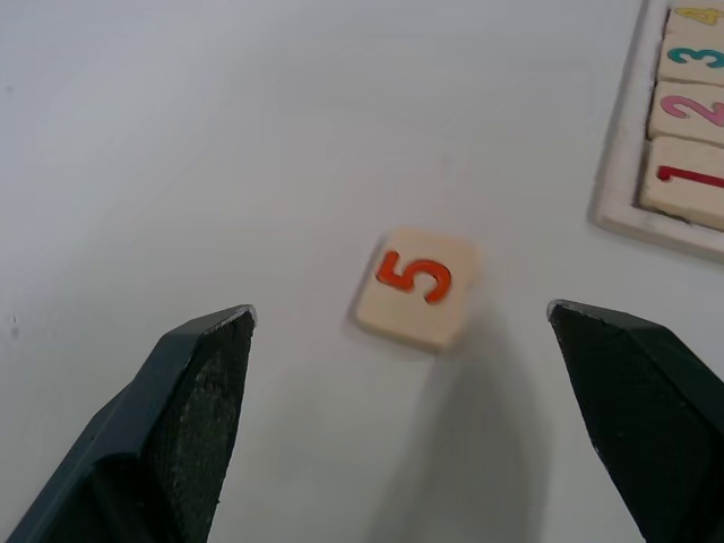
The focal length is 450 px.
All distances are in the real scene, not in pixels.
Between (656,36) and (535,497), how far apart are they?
0.666ft

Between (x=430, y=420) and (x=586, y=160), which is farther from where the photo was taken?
(x=586, y=160)

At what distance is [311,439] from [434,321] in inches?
1.70

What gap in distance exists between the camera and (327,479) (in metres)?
0.097

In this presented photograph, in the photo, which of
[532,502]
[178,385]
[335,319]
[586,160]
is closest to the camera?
[178,385]

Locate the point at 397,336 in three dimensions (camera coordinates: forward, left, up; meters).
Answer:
(0.117, -0.009, -0.017)

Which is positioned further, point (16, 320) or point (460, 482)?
point (16, 320)

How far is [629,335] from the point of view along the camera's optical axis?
7.4cm

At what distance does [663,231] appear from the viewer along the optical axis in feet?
0.435

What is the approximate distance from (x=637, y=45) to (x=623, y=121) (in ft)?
0.187

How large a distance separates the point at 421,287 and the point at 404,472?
0.048 m

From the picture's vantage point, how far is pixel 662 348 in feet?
0.229

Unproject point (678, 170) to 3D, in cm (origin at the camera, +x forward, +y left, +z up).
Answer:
(14.3, -10.3, 3.3)

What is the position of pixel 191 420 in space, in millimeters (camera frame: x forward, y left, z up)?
(66, 26, -22)

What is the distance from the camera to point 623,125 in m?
0.161

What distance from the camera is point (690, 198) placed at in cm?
13.6

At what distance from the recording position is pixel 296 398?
108mm

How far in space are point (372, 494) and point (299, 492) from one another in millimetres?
16

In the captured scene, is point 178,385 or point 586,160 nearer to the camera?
point 178,385

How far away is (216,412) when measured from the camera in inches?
3.00

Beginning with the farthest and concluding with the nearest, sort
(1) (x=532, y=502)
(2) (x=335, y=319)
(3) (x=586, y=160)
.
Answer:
(3) (x=586, y=160) → (2) (x=335, y=319) → (1) (x=532, y=502)

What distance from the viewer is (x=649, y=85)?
6.77 inches

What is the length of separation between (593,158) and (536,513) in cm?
11.6
